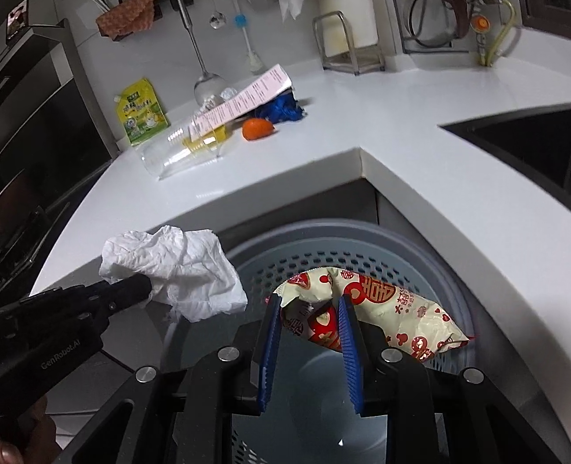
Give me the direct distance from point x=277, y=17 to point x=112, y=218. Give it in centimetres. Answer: The distance is about 67.7 cm.
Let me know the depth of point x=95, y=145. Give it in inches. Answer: Roughly 24.0 in from the viewpoint.
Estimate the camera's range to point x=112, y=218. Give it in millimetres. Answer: Close to 311 mm.
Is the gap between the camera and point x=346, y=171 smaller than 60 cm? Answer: Yes
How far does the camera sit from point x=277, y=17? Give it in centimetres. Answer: Close to 58.7 cm.
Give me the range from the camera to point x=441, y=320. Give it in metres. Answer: Somewhere near 0.121 m.
